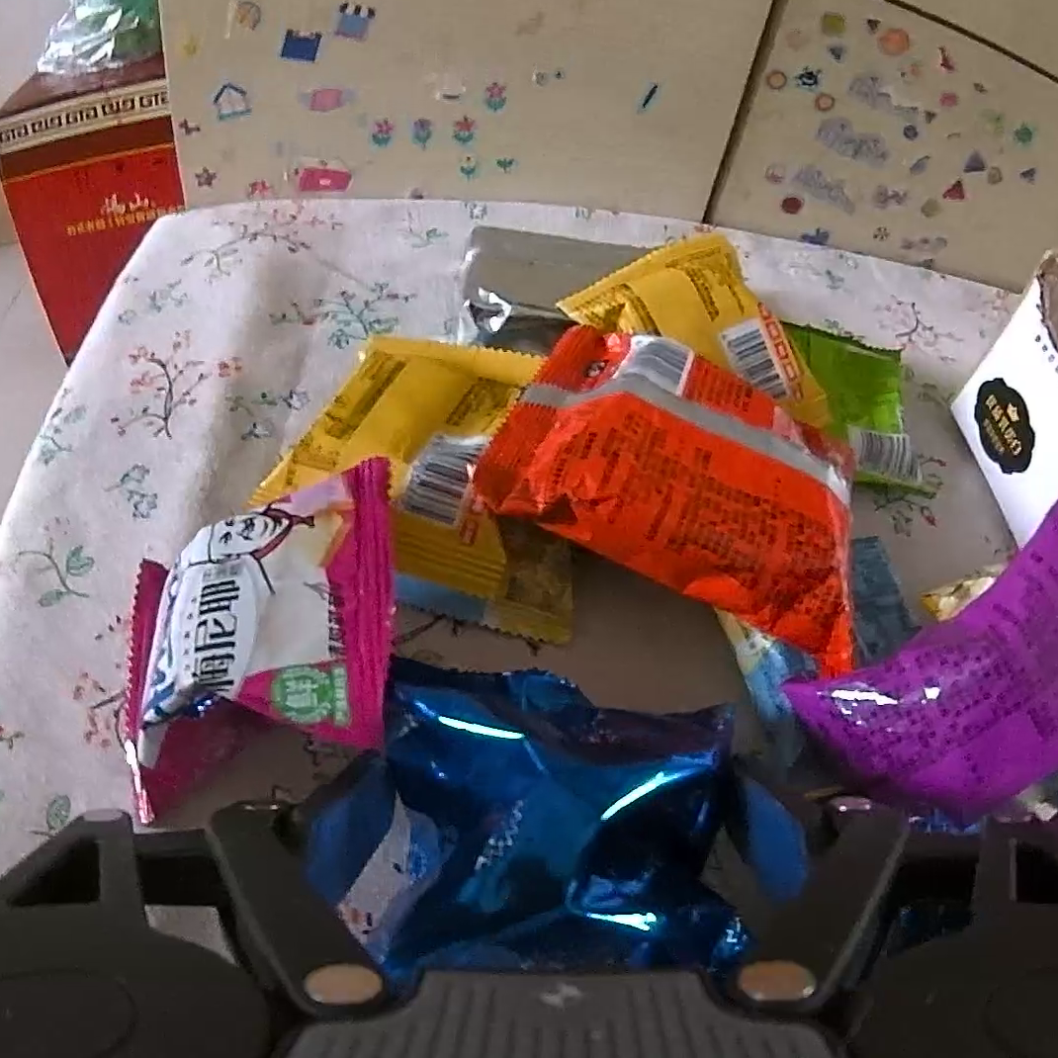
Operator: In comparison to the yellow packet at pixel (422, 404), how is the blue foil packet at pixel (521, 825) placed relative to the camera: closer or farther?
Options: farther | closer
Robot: closer
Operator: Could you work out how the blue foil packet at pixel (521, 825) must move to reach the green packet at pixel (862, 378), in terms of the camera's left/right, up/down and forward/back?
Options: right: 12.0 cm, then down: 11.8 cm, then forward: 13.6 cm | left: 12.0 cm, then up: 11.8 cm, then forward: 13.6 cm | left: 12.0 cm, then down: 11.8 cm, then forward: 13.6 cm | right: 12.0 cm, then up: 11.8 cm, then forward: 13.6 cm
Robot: right: 12.0 cm, then up: 11.8 cm, then forward: 13.6 cm
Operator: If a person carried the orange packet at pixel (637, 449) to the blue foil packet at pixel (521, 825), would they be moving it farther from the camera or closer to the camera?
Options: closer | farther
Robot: closer
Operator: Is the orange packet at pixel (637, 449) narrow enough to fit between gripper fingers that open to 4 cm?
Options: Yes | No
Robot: No
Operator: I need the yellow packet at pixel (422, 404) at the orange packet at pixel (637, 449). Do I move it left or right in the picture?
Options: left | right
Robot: right
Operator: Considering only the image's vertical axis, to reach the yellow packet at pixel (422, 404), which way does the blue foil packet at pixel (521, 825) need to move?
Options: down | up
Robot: up
